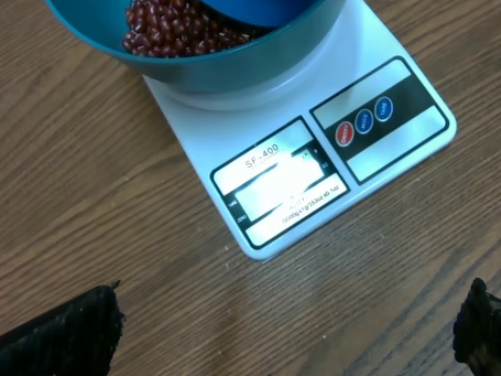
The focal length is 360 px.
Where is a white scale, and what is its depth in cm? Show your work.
Position in the image: (297, 142)
Edges: (197, 174), (405, 50)
Apparent span = sqrt((405 - 197)^2 + (174 - 50)^2) = 242 px
Actual span ≈ 15.1 cm
Distance from the camera = focal length * actual span / apparent span = 360 * 15.1 / 242 = 22.5 cm
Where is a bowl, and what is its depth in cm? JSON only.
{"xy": [87, 3], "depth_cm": 18.9}
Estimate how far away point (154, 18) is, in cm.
20.3
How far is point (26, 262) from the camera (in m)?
0.239
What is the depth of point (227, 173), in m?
0.218
